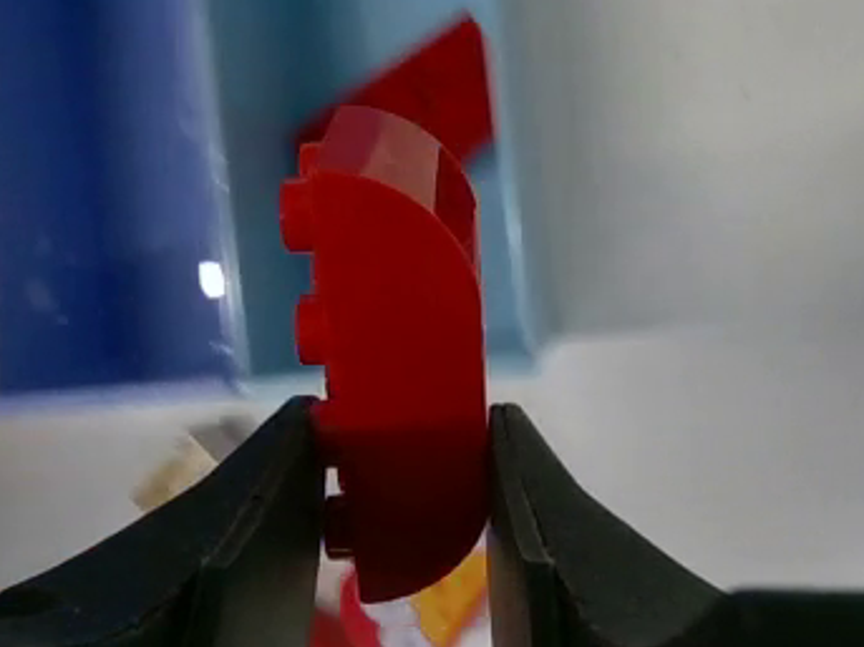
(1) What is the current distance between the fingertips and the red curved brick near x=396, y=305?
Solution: 3 cm.
